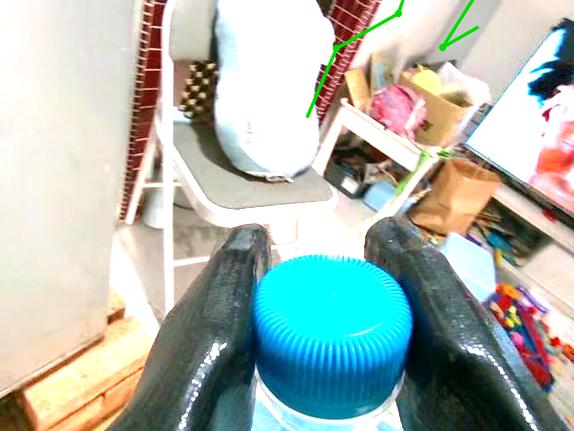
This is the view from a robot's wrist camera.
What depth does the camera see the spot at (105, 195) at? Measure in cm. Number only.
45.4

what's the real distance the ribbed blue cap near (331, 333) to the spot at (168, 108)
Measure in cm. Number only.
82.7

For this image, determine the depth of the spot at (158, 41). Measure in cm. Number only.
81.4

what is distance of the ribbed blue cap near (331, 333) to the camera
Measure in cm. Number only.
6.1

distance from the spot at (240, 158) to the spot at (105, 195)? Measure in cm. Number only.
40.8

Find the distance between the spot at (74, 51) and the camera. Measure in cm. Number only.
31.8

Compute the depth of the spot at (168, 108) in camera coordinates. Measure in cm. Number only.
80.1

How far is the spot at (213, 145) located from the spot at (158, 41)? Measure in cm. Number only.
26.1

